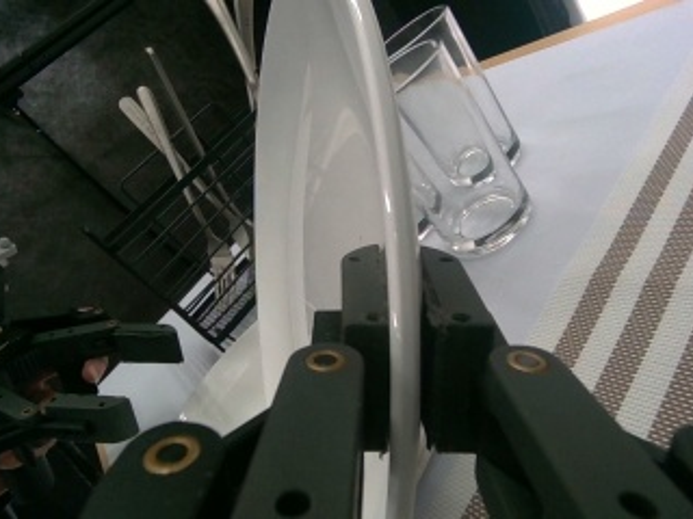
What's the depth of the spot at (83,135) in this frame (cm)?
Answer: The camera is 112.4 cm from the spot at (83,135).
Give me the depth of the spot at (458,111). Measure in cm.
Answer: The camera is 23.1 cm from the spot at (458,111).
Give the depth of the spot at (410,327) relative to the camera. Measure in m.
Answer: Its depth is about 0.081 m.
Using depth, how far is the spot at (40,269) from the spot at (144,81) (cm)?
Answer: Best guess: 50.8 cm.
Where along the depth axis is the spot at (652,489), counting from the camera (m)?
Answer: About 0.049 m.
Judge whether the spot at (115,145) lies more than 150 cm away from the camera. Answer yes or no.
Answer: no
